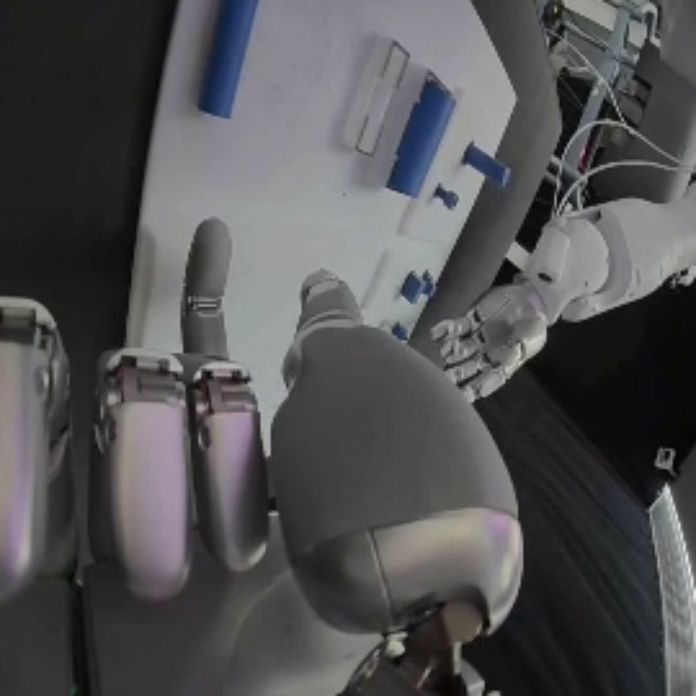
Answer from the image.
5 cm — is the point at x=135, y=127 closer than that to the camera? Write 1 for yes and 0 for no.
0
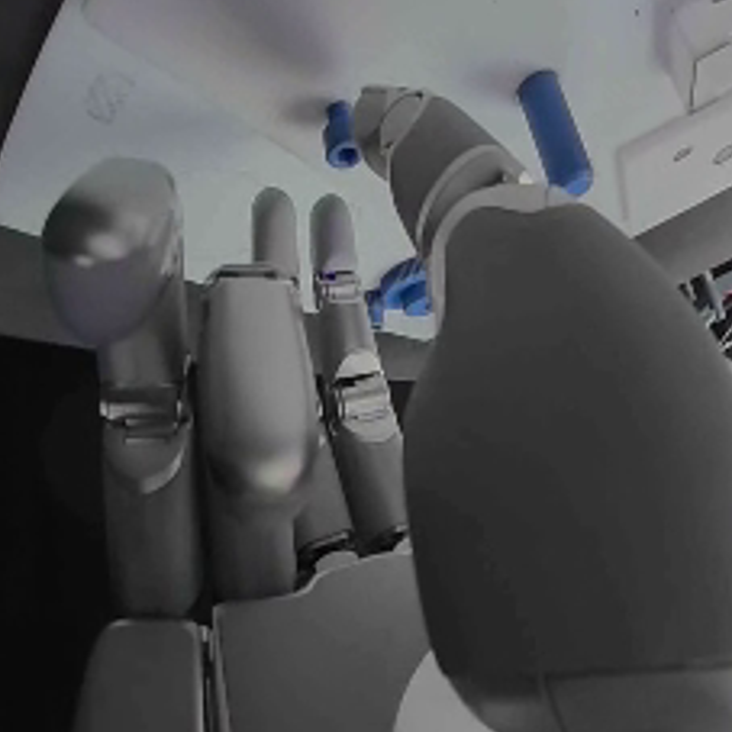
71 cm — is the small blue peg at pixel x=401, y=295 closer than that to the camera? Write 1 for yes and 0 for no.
1
